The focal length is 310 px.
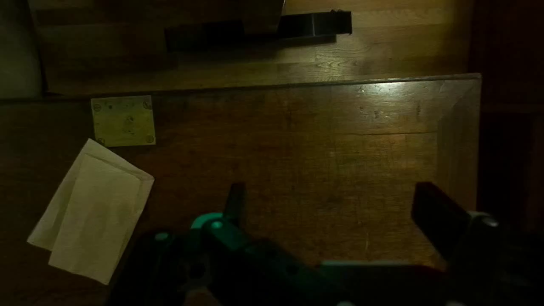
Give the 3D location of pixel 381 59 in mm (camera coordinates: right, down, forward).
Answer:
(398, -349, 1147)

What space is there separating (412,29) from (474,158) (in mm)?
874

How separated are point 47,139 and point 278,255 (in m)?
0.43

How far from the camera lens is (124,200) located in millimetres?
413

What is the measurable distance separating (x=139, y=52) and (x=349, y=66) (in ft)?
2.51

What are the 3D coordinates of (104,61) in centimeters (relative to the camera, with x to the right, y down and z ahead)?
(-61.0, -33.7, 112.7)

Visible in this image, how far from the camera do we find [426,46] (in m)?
1.14

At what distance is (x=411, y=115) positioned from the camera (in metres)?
0.42

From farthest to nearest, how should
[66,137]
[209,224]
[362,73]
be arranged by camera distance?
[362,73] > [66,137] > [209,224]

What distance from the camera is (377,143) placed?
423mm

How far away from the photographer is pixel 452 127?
0.42m

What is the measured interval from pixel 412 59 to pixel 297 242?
3.201ft

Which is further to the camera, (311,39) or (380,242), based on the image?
(311,39)

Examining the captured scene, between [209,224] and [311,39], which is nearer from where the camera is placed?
[209,224]

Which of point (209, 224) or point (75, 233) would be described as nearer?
point (209, 224)

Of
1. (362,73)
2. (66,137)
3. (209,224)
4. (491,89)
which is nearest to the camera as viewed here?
(209,224)

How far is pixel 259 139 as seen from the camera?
1.368ft

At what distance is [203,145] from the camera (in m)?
0.42

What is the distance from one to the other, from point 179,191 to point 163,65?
84.5 centimetres

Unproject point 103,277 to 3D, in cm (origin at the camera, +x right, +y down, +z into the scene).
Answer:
(-23.3, 16.9, 42.7)

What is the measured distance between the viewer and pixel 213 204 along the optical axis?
0.43 m

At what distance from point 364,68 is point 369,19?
0.17 m

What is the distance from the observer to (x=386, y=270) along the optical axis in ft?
0.30
